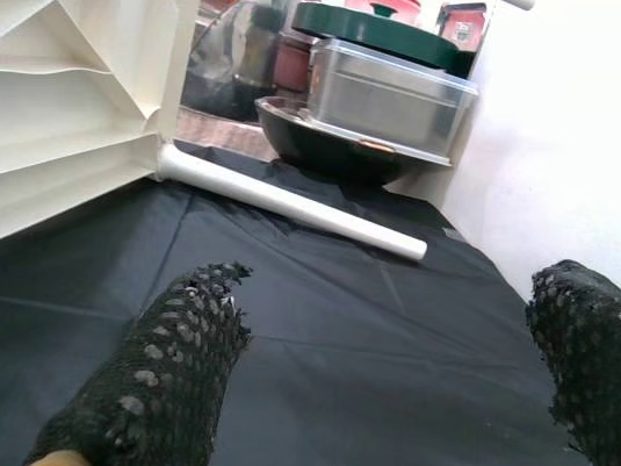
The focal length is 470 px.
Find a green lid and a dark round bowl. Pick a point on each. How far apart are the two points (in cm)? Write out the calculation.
Green lid: pixel (385, 35), depth ≈ 77.7 cm
Dark round bowl: pixel (303, 143), depth ≈ 85.9 cm
Difference in the image plane ≈ 21.6 cm
Depth difference = 85.9 − 77.7 = 8.2 cm
Total distance = √(difference in the image plane² + depth difference²) = √(21.6² + 8.2²) = 23.1 cm
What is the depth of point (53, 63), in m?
0.299
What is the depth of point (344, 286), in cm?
49.1
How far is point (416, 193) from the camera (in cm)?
99.2
